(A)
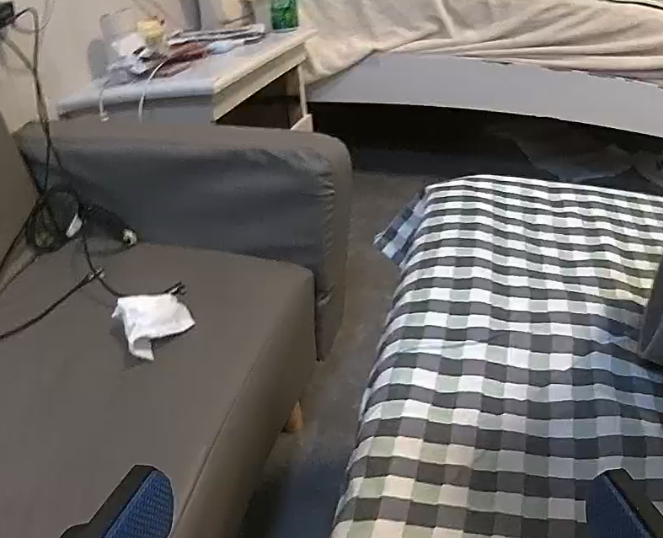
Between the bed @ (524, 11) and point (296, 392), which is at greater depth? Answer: The bed @ (524, 11)
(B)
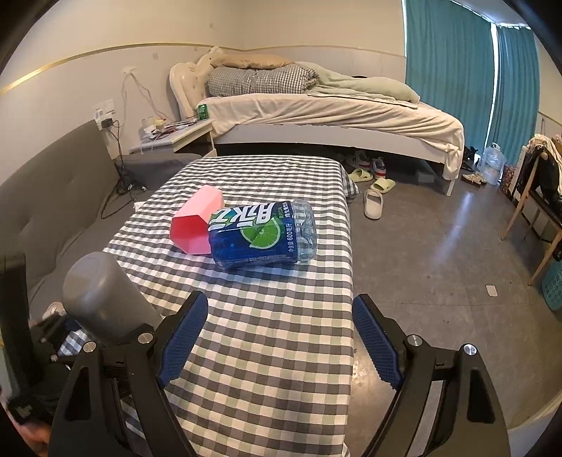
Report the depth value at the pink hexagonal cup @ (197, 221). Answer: 0.25 meters
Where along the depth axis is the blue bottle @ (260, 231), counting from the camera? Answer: 0.21 meters
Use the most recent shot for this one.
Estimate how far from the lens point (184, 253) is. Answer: 0.28 meters
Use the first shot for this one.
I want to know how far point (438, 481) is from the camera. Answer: 0.17 meters
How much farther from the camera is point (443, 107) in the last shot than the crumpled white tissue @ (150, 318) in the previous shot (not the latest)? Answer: 1.41 meters
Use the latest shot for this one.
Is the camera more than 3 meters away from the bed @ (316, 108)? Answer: No
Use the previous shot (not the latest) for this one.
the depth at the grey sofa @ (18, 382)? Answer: 0.52 meters
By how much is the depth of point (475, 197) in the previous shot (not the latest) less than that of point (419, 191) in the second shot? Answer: 1.03 meters
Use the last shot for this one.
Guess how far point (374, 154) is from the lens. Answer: 1.54 meters
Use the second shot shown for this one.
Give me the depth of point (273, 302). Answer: 0.22 meters
